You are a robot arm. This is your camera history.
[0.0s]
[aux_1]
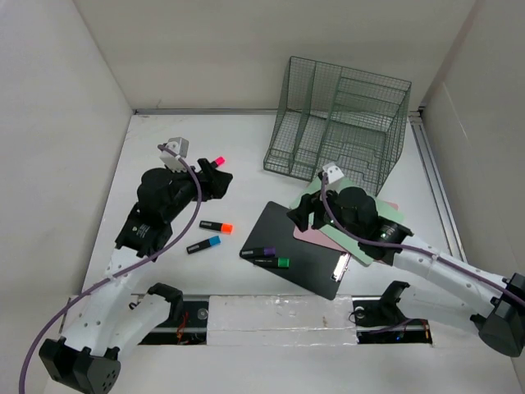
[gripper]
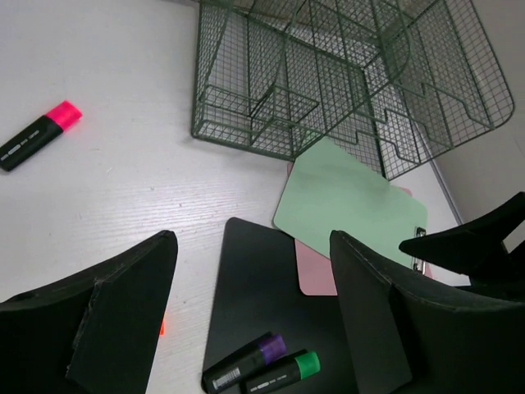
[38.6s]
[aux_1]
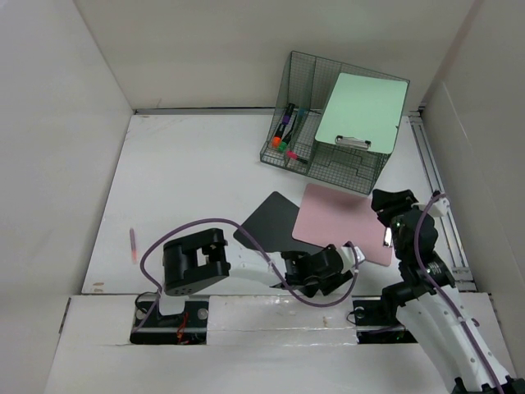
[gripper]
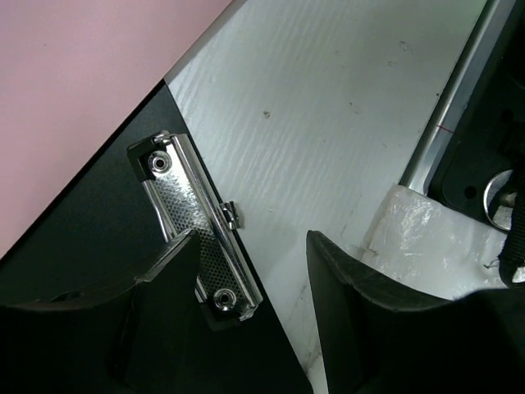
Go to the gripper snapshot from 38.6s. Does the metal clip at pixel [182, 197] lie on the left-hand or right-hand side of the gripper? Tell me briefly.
Left, I think.
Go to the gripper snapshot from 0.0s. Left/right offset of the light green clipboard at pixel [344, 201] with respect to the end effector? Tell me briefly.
I'd say 14.7 centimeters right.
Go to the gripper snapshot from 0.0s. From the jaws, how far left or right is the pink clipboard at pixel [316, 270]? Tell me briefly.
Close to 8.3 centimeters right.
